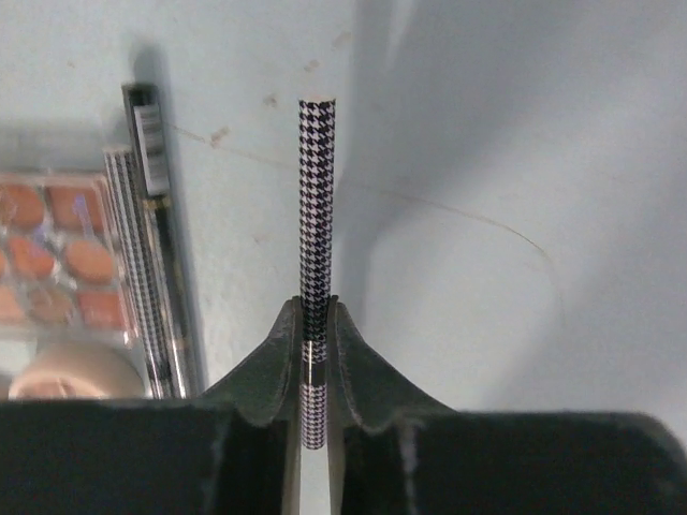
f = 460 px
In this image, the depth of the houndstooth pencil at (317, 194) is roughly 115 mm.
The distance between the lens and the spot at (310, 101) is 107 mm.
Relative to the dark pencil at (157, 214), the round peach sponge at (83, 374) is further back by 24 mm.
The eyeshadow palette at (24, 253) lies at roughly 158 mm from the camera.
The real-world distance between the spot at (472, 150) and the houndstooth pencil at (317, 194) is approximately 57 mm.
